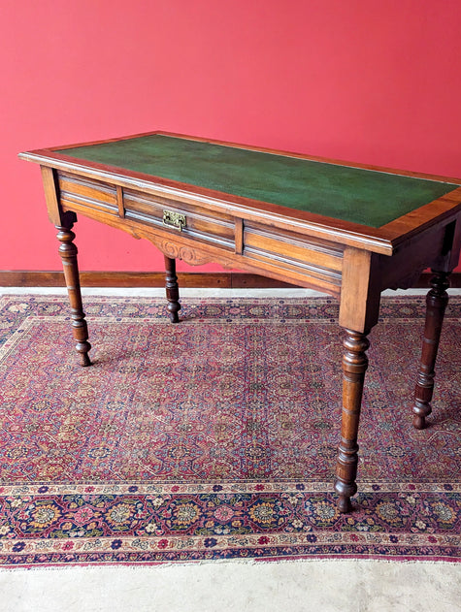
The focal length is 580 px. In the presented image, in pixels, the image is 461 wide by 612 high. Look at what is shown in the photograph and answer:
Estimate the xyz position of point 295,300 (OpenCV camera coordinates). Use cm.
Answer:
(39, -4, 343)

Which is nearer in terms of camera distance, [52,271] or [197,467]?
[197,467]

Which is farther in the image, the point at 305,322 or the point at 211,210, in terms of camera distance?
the point at 305,322

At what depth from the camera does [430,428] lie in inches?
91.3

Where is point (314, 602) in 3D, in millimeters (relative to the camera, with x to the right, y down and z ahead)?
(238, 836, 1630)

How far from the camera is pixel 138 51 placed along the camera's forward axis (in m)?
3.18

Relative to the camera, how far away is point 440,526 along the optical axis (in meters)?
1.85

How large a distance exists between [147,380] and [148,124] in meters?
1.55

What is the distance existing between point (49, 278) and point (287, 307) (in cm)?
152

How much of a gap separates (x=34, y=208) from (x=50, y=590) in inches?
94.7

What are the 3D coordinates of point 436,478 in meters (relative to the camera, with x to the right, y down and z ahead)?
(0.74, 0.62, 2.05)

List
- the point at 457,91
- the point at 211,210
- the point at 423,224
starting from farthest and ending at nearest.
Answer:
the point at 457,91, the point at 211,210, the point at 423,224

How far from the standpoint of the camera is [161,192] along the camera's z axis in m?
1.93

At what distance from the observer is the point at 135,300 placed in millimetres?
3476

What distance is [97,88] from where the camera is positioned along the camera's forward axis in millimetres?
3261

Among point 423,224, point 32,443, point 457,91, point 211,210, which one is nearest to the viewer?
point 423,224

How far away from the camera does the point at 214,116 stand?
10.8 ft

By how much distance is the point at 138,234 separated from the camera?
7.29ft

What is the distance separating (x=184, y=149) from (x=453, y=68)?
1.67 metres

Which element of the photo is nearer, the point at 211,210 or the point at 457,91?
the point at 211,210

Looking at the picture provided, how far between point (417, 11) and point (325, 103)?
2.18 ft

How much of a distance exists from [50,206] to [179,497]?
4.46ft

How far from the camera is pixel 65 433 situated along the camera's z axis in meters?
2.34
